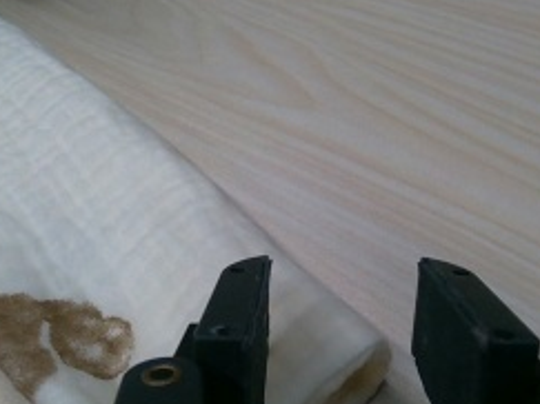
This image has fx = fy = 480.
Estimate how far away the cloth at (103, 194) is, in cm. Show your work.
True size ≈ 6.4 cm
Opposite edges: (18, 292), (157, 135)
Size in pixels = √((157 - 18)² + (292 - 135)²) = 210 px
Depth = focal length · true size / size in pixels = 480 · 6.4 / 210 = 14.6 cm
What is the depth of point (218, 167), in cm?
16.7
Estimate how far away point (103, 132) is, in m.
0.16
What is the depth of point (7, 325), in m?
0.12
